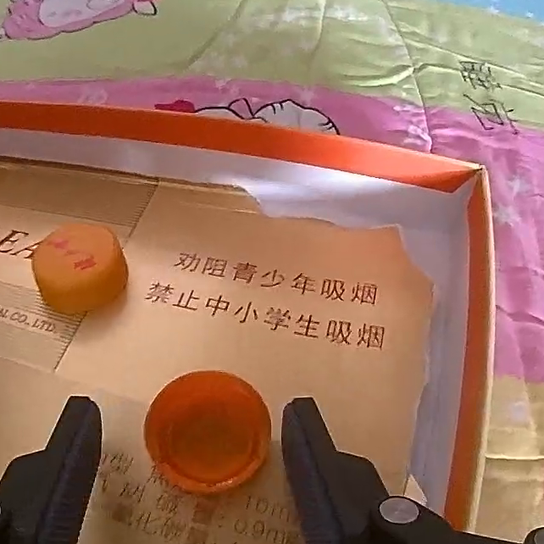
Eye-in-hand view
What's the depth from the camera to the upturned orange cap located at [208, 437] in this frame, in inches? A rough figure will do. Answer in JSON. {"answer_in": 5}
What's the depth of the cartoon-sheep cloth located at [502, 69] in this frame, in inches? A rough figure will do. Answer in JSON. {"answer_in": 9}
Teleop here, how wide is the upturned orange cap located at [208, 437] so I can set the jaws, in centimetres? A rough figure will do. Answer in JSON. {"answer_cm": 3}
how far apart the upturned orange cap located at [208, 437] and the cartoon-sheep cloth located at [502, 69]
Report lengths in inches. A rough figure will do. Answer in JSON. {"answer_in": 9}
